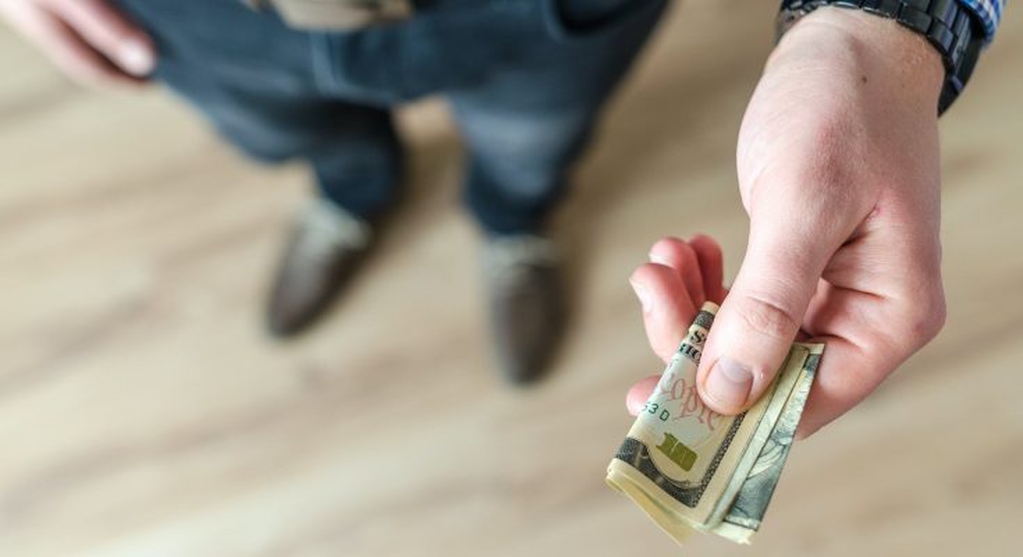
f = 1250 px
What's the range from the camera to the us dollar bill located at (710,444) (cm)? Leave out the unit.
47.3
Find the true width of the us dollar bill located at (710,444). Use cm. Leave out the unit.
5.8
